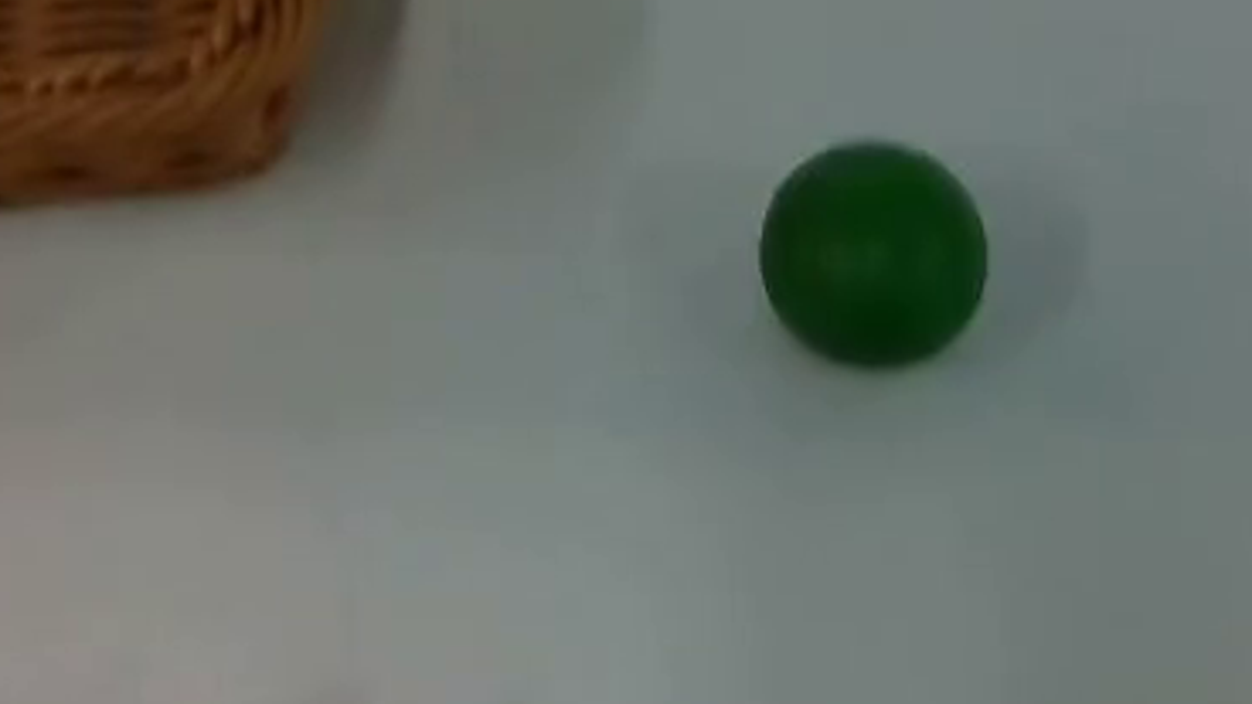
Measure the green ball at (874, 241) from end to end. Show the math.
Real size ≈ 4.1 cm
Edge pixels: (874, 144), (874, 365)
Size in pixels = 365 - 144 = 221 px
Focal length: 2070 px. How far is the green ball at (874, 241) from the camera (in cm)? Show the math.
Distance = focal length · real size / size in pixels = 2070 · 4.1 / 221 = 38.4 cm
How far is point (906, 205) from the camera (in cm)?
38.6
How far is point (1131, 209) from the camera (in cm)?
42.8
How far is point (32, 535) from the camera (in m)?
0.409
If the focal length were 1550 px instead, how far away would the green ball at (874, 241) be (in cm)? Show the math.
Distance = focal length · real size / size in pixels = 1550 · 4.1 / 221 = 28.8 cm
